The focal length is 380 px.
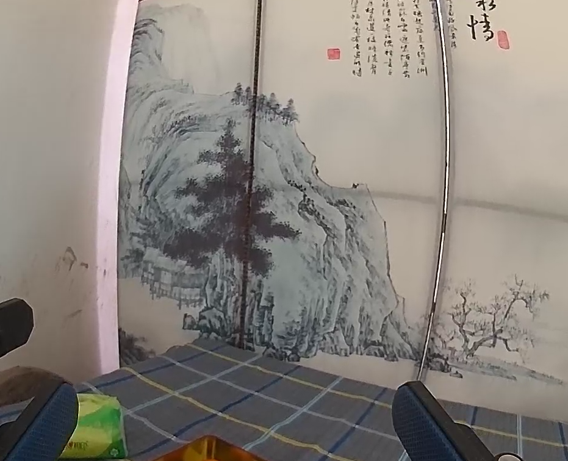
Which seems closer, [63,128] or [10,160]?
[10,160]

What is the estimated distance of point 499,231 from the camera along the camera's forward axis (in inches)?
30.05

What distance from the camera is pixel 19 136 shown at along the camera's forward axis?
0.896 m

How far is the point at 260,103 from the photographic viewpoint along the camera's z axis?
97.7 cm

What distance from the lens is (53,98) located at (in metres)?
0.984

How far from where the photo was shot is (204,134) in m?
1.040

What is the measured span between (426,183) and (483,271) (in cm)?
24.2

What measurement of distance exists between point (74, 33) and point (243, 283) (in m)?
1.020

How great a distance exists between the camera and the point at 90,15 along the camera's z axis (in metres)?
1.053

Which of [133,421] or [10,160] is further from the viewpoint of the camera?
[10,160]

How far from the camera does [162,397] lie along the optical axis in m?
0.600

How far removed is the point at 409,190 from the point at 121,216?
893mm

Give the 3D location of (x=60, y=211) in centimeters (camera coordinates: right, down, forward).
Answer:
(-71.3, -7.8, 105.5)

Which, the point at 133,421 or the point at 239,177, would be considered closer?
the point at 133,421

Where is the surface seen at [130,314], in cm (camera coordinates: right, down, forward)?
(-51.8, 28.0, 117.3)

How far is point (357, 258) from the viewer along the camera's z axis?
0.901 meters

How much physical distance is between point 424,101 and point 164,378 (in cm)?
85.8

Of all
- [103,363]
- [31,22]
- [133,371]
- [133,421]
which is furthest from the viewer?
[103,363]

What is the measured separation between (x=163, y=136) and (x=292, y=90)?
42.5cm

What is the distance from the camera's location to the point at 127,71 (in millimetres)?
1144

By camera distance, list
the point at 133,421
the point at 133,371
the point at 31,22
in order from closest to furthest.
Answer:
the point at 133,421, the point at 133,371, the point at 31,22

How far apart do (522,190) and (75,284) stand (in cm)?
134.3

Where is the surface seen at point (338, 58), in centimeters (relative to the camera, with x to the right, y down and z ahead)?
(15.1, -44.9, 90.2)
